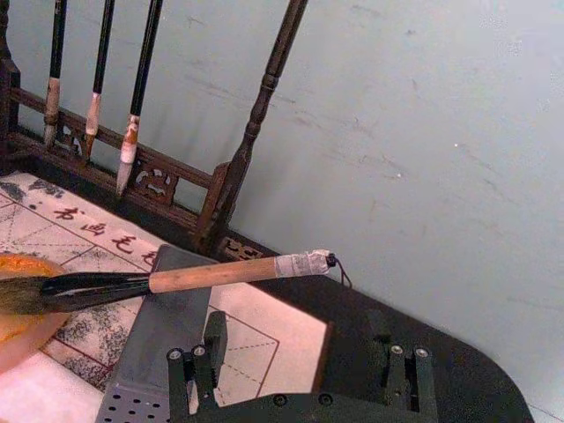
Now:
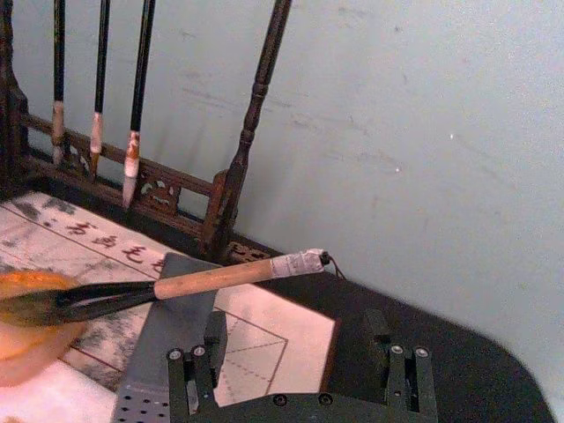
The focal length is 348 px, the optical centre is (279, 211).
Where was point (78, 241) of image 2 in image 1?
[66, 226]
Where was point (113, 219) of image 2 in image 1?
[103, 206]
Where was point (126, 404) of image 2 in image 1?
[114, 404]
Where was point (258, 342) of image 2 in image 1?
[249, 342]
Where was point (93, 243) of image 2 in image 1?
[82, 230]
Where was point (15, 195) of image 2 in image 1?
[0, 174]
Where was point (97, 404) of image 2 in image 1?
[79, 401]
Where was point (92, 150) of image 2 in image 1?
[88, 132]
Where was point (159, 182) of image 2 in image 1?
[155, 171]
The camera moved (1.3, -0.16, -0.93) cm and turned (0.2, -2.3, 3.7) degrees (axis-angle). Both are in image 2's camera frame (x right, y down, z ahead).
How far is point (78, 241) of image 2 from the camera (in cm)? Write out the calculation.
In image 1: (66, 226)
Lens distortion: small
Corrected for the turn = (66, 226) rotated by (-0.2, 2.3, -3.7) degrees = (86, 240)
Parallax in x = 86 - 78 = 8 px, too small to triangulate
Estimated depth ~ 36.9 cm
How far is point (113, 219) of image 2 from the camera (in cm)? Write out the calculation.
In image 1: (103, 206)
Lens distortion: small
Corrected for the turn = (103, 206) rotated by (-0.2, 2.3, -3.7) degrees = (120, 218)
Parallax in x = 120 - 113 = 7 px, too small to triangulate
Estimated depth ~ 41.6 cm
